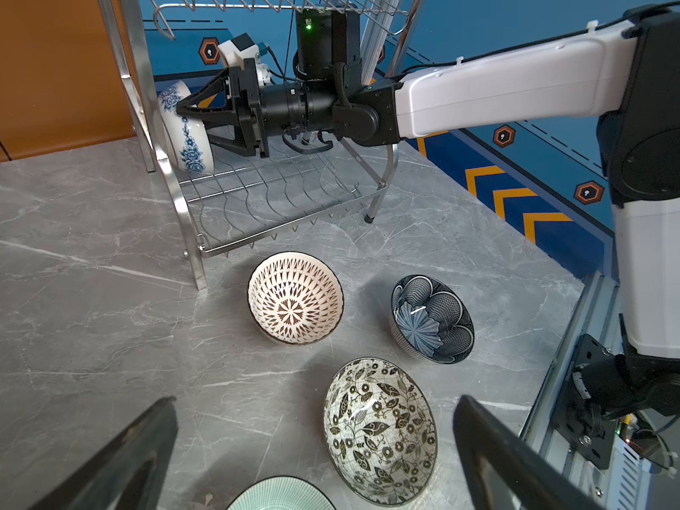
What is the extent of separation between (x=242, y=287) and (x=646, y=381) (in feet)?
1.633

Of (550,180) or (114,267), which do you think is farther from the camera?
(550,180)

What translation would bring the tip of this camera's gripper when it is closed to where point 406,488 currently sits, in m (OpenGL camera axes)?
(0.066, -0.145, -0.168)

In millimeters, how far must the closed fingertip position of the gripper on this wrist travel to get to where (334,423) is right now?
240

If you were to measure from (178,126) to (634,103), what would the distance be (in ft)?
1.431

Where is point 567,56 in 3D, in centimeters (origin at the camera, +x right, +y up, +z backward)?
(17.8, 14.6, -23.8)

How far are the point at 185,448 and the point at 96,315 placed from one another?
0.171m

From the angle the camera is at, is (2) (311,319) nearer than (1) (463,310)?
Yes

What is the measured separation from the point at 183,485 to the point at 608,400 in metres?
0.514

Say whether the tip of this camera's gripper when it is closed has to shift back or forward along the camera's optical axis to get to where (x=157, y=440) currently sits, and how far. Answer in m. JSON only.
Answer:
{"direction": "back", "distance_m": 0.018}

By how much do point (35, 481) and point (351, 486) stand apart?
260 mm

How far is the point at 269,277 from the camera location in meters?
0.356

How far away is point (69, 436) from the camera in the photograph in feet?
0.781

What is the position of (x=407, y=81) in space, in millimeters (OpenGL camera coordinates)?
(69, 168, -299)

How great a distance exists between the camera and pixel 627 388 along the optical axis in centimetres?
38.7

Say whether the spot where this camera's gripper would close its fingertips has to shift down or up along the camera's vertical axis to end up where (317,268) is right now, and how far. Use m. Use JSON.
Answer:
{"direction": "up", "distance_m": 0.032}

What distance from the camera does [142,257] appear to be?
1.164 ft

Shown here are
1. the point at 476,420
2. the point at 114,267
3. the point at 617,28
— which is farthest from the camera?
the point at 114,267

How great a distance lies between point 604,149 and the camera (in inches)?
10.14

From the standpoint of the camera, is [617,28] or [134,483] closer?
[134,483]

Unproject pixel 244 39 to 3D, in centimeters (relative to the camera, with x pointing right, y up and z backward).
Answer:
(-12.9, 27.0, -36.9)

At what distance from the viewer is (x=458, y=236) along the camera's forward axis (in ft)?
1.903

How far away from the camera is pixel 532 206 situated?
2.292ft

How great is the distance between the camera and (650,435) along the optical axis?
1.396ft

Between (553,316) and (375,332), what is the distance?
347 mm

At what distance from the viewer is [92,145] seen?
1.506 ft

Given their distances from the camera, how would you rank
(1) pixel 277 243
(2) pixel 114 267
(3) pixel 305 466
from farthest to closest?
1. (1) pixel 277 243
2. (2) pixel 114 267
3. (3) pixel 305 466
